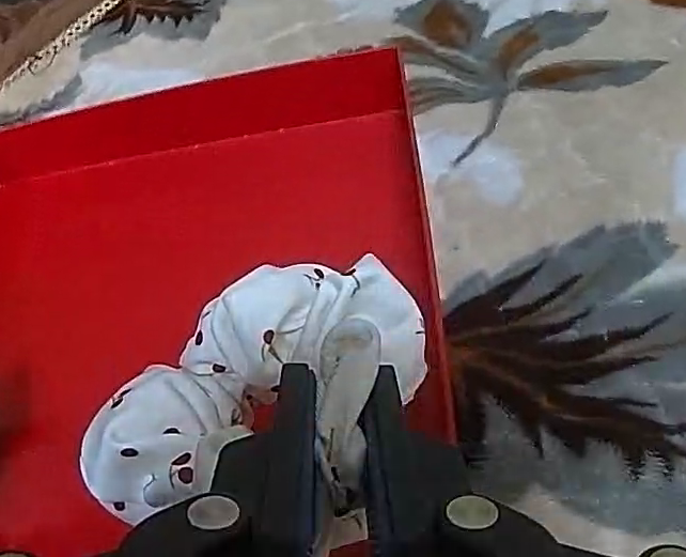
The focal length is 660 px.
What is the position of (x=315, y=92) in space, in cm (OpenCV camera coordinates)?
(-1.2, -8.4, 28.9)

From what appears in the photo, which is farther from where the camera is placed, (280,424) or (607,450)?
(607,450)

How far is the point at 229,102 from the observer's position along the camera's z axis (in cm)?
29.3

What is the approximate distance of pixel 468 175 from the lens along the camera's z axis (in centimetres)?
26.1

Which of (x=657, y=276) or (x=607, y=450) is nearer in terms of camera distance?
(x=607, y=450)

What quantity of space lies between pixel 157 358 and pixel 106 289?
4.9 centimetres

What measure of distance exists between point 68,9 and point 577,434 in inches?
19.68

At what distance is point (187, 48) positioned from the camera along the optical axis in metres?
0.389

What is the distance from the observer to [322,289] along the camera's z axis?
5.53 inches

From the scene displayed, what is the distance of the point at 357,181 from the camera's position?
26.7 centimetres

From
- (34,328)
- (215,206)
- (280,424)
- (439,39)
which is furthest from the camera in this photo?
(439,39)

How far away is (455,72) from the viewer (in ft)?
1.021

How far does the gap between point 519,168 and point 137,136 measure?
7.14 inches

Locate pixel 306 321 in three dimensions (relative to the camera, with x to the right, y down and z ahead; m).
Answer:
(-0.008, 0.009, 0.139)

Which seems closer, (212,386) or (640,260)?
(212,386)

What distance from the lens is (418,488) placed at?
0.089m

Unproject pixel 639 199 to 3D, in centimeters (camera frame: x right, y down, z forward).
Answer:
(11.3, -2.8, 23.0)

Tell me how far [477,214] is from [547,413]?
3.52 inches

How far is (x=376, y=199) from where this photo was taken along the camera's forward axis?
25.6cm

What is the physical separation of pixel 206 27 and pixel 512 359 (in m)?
0.309

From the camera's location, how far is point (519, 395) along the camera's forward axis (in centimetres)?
19.0

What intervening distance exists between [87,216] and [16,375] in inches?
3.55

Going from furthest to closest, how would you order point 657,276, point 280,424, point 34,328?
point 34,328 > point 657,276 > point 280,424
